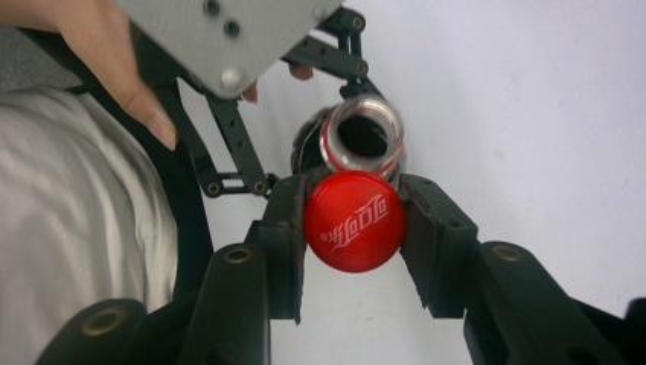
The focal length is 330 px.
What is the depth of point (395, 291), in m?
0.292
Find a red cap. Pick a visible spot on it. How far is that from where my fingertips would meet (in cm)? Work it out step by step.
Where the fingertips would meet: pixel (348, 201), depth ≈ 11.2 cm
Red cap: pixel (355, 216), depth ≈ 9.1 cm
Forward = object depth − fingertip depth = 9.1 − 11.2 = -2.1 cm
Right of the fingertips ≈ 0.0 cm
Down from the fingertips ≈ 0.3 cm
Distance = √(forward² + right² + down²) = √((-2.1)² + 0.0² + 0.3²) = 2.1 cm
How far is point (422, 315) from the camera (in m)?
0.289
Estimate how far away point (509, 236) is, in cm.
29.5
